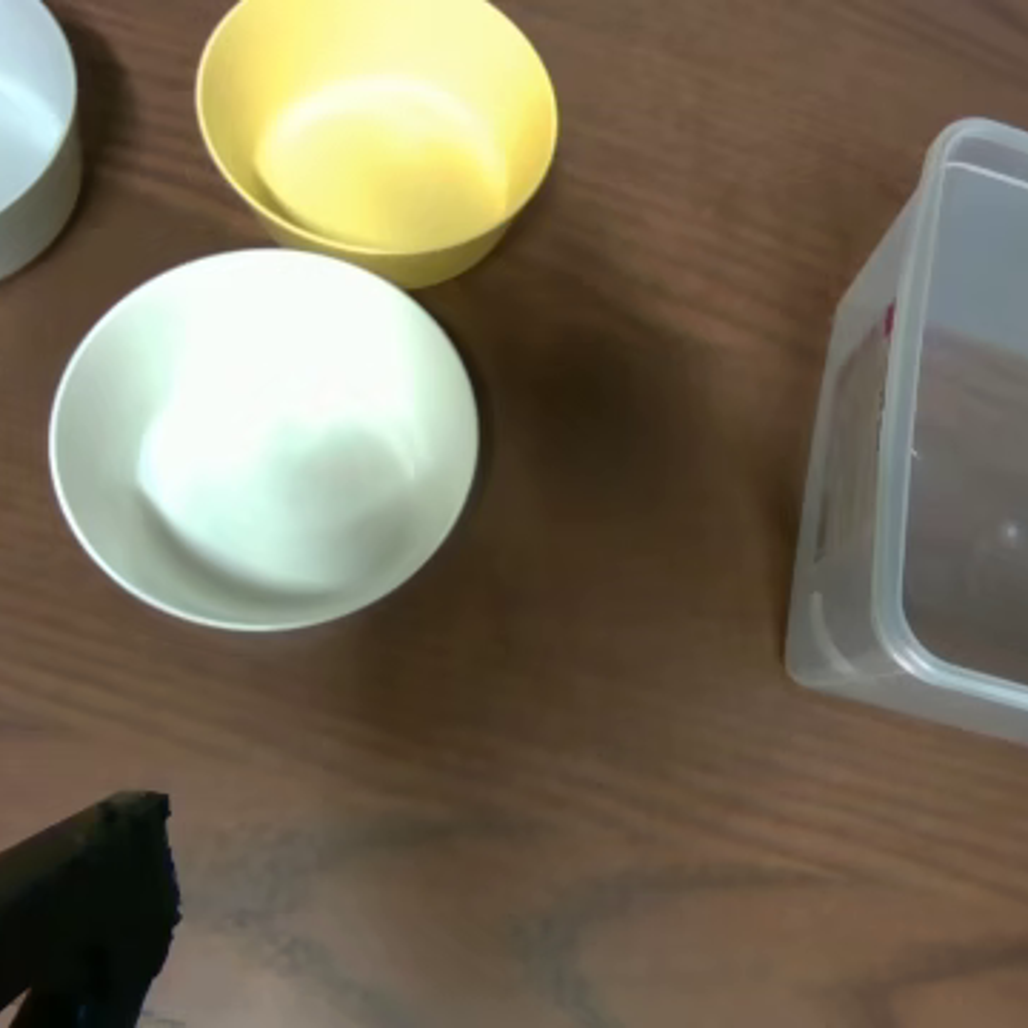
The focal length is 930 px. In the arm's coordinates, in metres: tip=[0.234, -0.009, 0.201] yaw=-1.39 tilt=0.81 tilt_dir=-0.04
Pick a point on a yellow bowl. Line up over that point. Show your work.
Yellow bowl: pixel (378, 109)
Spot straight below the gripper: (449, 832)
Offset right in the image ≈ -0.045 m
Offset up in the image ≈ 0.267 m
Image right, in the arm's axes = (cos(yaw), sin(yaw)) = (cos(-1.39), sin(-1.39)) = (0.180, -0.984)
Image up, in the arm's axes = (-sin(yaw), cos(yaw)) = (0.984, 0.180)
Move = offset right * image right + offset up * image up = -0.045 * (0.180, -0.984) + 0.267 * (0.984, 0.180) = (0.255, 0.092) m
Target = tip + move = (0.234, -0.009) + (0.255, 0.092) = (0.489, 0.083) m
Distance to move = sqrt(0.255^2 + 0.092^2) = 0.271 m
Already lined up (within 0.02 m)? 0.271 >= 0.02, so no
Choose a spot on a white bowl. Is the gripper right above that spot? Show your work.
White bowl: pixel (264, 412)
Spot straight below the gripper: (449, 832)
Offset right in the image ≈ -0.071 m
Offset up in the image ≈ 0.134 m
Image right, in the arm's axes = (cos(yaw), sin(yaw)) = (cos(-1.39), sin(-1.39)) = (0.180, -0.984)
Image up, in the arm's axes = (-sin(yaw), cos(yaw)) = (0.984, 0.180)
Move = offset right * image right + offset up * image up = -0.071 * (0.180, -0.984) + 0.134 * (0.984, 0.180) = (0.119, 0.094) m
Target = tip + move = (0.234, -0.009) + (0.119, 0.094) = (0.353, 0.085) m
Distance to move = sqrt(0.119^2 + 0.094^2) = 0.152 m
Lined up (within 0.02 m)? 0.152 >= 0.02, so no
